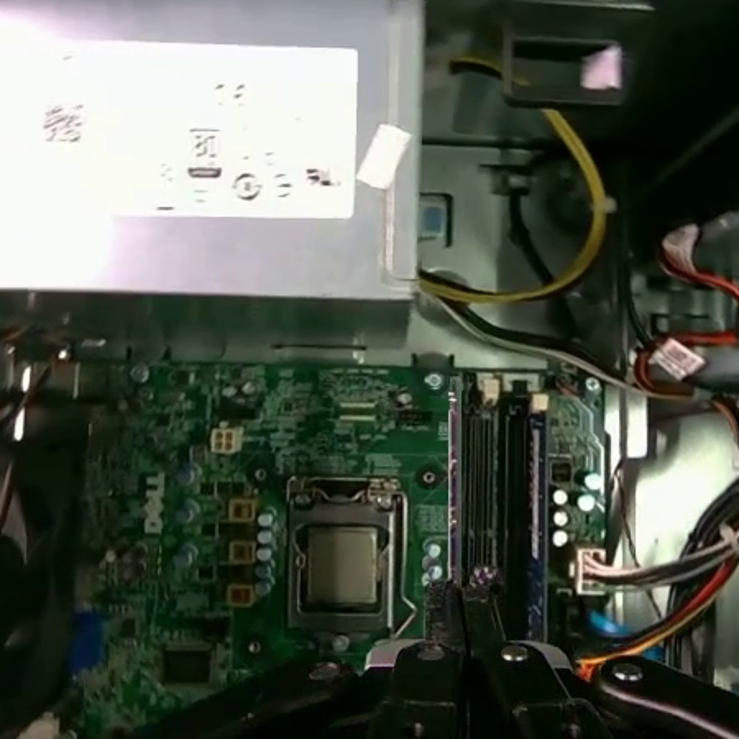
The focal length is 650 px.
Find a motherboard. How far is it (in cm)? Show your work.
Location: (278, 508)
Opposite edges: (87, 550), (573, 550)
Apparent size = 573 - 87 = 486 px
Real size: about 21.4 cm
Depth = focal length * real size / apparent size = 650 * 21.4 / 486 = 28.6 cm
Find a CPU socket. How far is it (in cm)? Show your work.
Location: (344, 521)
Opposite edges: (345, 480), (345, 633)
Apparent size = 633 - 480 = 153 px
Real size: about 6.6 cm
Depth = focal length * real size / apparent size = 650 * 6.6 / 153 = 28.0 cm
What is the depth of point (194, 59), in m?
0.16
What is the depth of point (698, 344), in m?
0.25
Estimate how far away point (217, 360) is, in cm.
29.7
